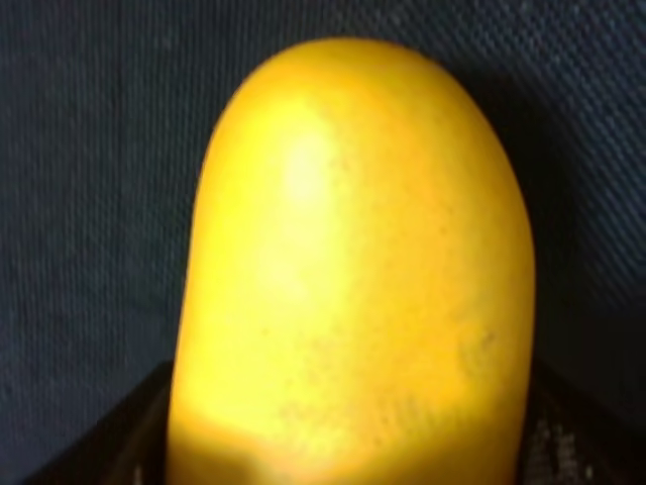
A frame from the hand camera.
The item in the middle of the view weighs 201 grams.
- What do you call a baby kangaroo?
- A joey
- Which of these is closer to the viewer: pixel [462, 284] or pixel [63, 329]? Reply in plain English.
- Pixel [462, 284], it seems.
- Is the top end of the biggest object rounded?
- Yes, its top end is rounded.
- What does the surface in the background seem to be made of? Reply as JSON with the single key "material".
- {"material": "fabric"}
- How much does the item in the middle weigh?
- It weighs 201 grams.
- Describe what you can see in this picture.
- A smooth, bright yellow object with a rounded top fills the middle of the view, shading to orange at its edges. Behind it is a dark, woven-looking surface. Dark shapes, probably parts of the gripper, show at the bottom on either side.
